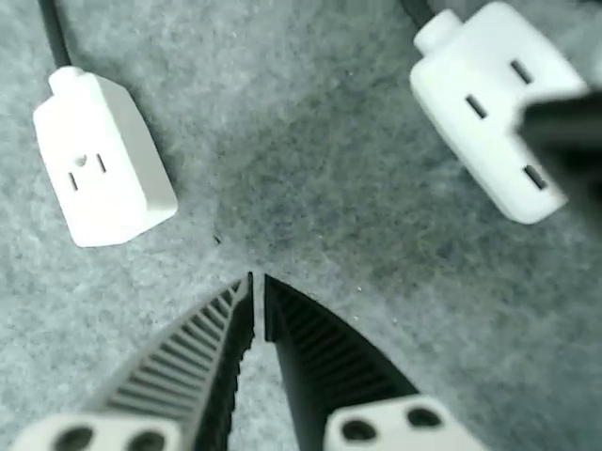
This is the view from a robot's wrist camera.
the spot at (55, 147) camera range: 13.3 cm
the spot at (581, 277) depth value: 12.0 cm
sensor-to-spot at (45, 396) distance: 17.5 cm
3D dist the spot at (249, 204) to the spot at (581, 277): 10.1 cm
